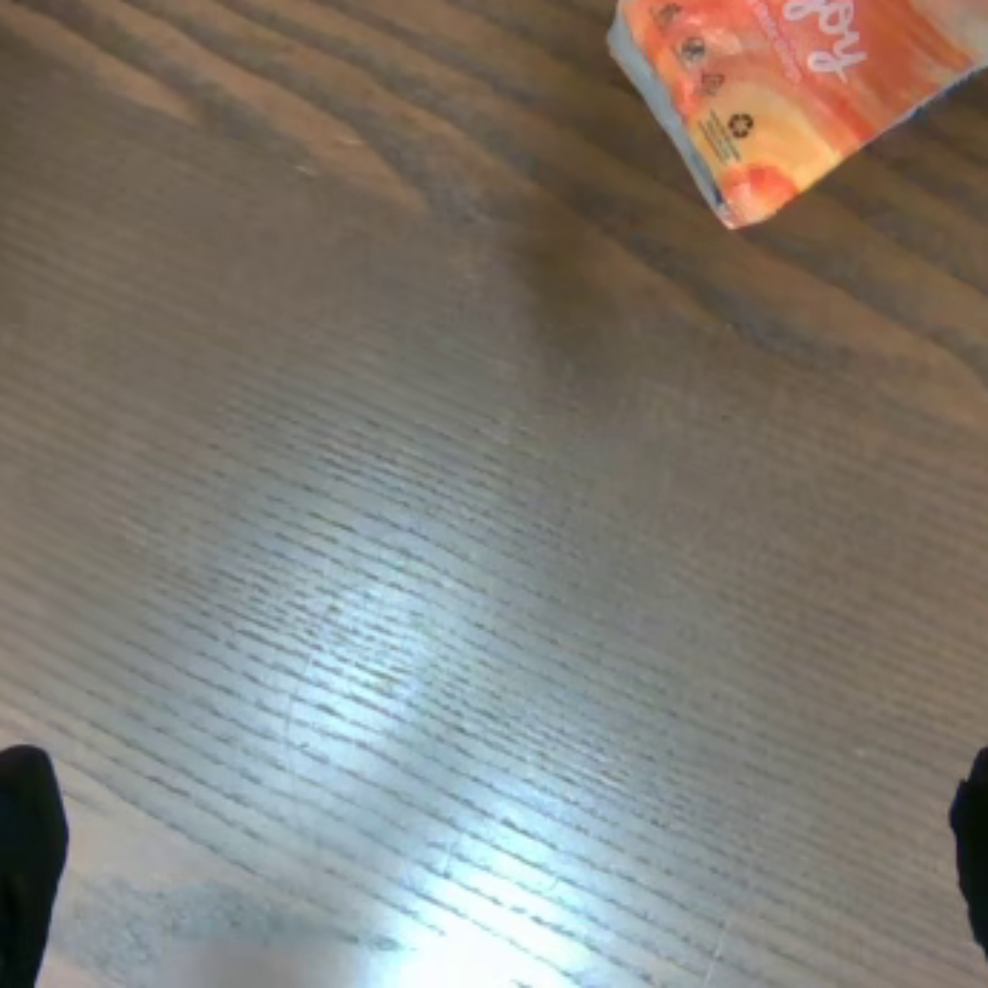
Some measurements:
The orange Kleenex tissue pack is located 151 mm from the end effector's fingertips.
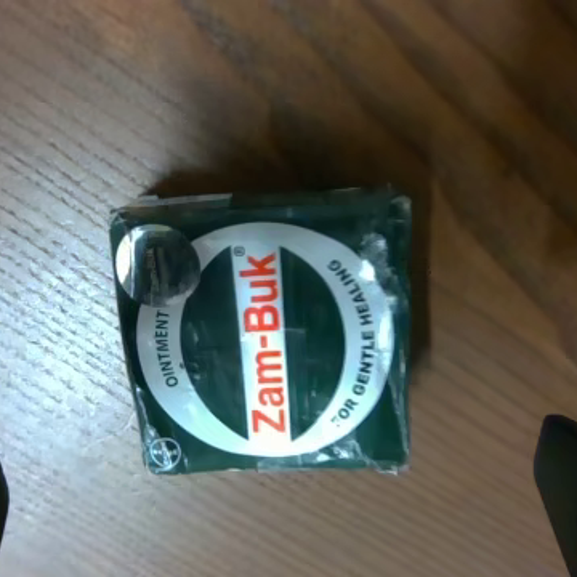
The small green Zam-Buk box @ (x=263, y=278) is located 39 mm from the end effector's fingertips.
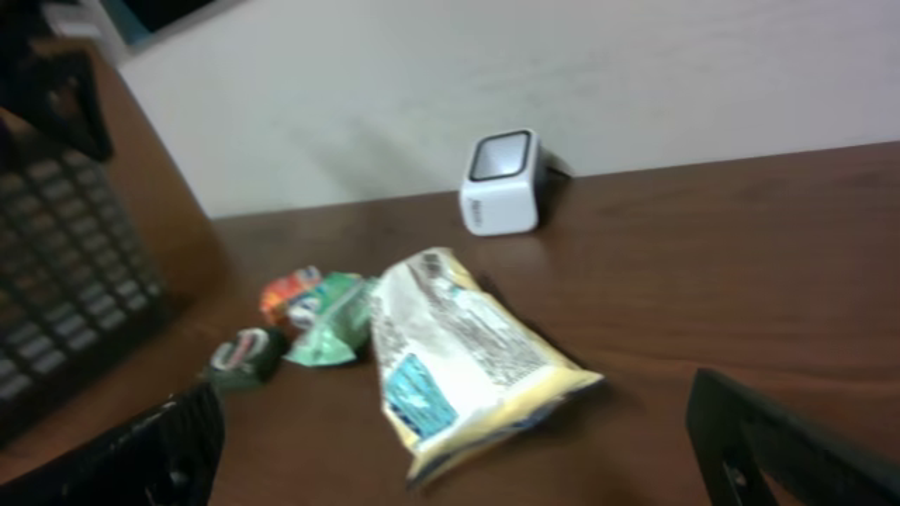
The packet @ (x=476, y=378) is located 183 mm from the end effector's fingertips.
